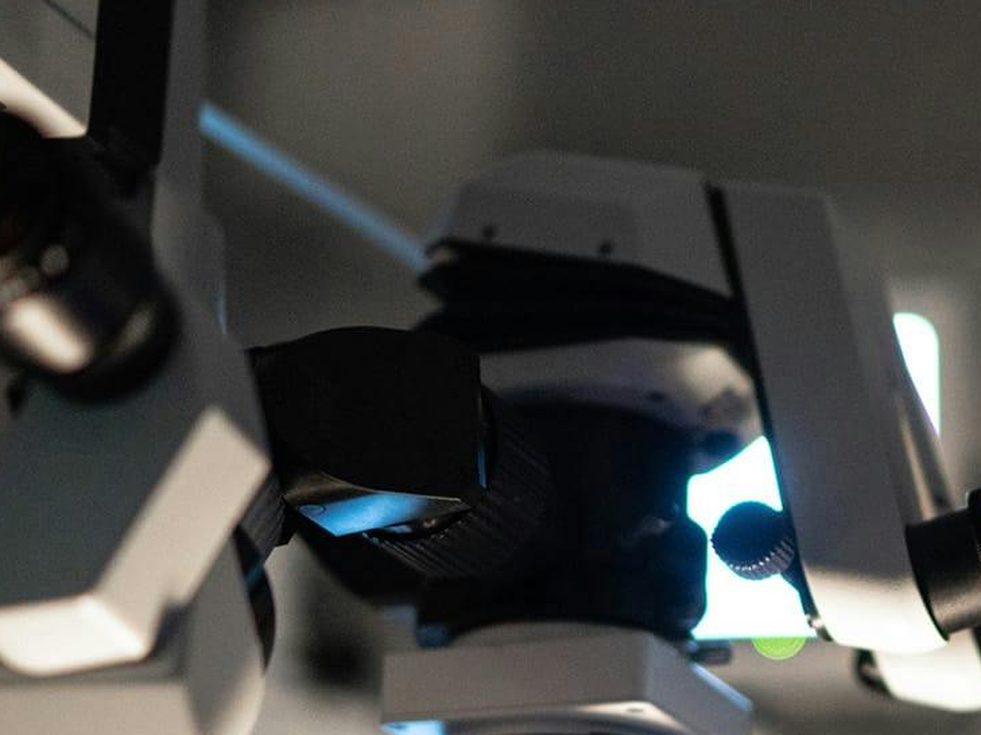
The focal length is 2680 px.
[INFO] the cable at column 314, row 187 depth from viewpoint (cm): 92
